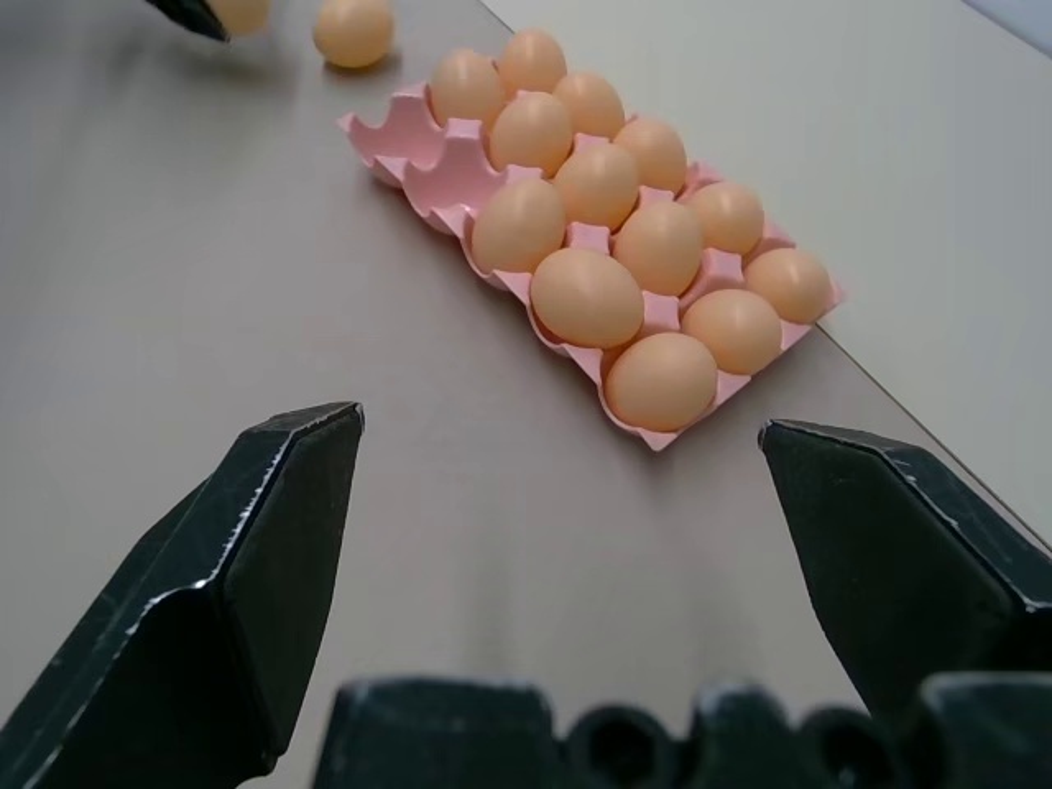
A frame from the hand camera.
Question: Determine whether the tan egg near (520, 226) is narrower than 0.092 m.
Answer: Yes.

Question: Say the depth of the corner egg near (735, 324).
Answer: 0.270 m.

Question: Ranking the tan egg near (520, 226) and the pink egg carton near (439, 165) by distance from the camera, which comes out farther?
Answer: The pink egg carton.

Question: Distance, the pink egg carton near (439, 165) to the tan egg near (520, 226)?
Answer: 0.074 m.

